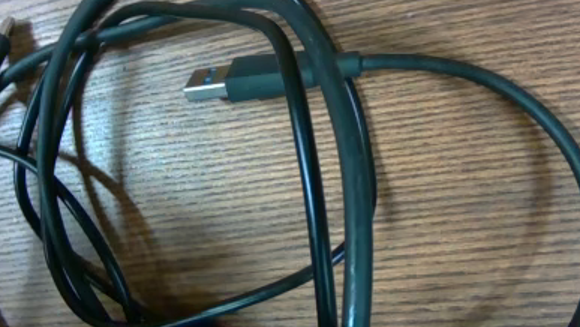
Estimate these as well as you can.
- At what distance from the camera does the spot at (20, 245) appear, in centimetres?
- approx. 16.7 centimeters
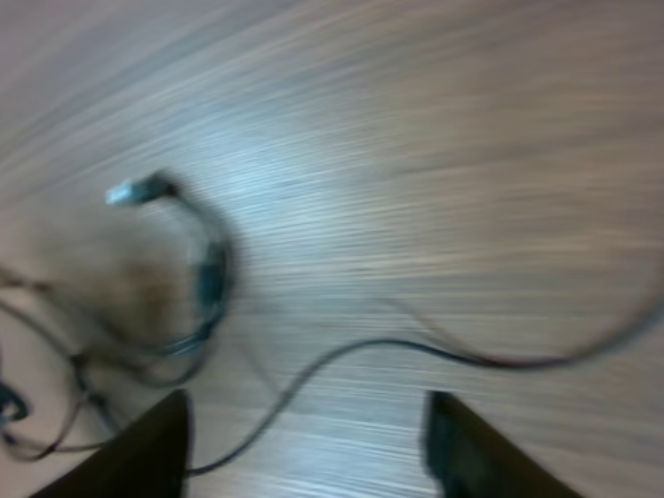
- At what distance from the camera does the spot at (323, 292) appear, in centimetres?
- approx. 25.7 centimeters
